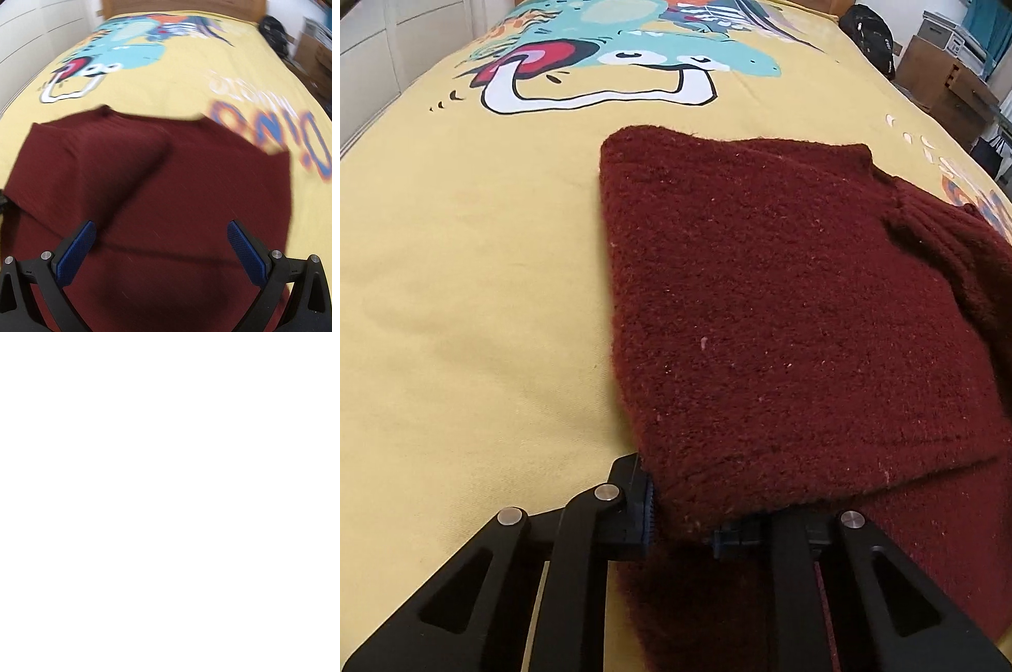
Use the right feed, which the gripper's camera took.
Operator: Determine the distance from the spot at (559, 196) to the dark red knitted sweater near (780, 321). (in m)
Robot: 0.134 metres
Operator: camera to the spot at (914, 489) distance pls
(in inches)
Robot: 3.8 inches
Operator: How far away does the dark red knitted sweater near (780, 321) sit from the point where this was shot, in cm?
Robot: 11.3 centimetres
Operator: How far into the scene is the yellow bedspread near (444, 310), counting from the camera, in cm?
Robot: 12.5 centimetres
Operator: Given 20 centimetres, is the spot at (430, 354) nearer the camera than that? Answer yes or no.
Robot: yes
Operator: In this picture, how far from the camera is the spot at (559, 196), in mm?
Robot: 159 millimetres
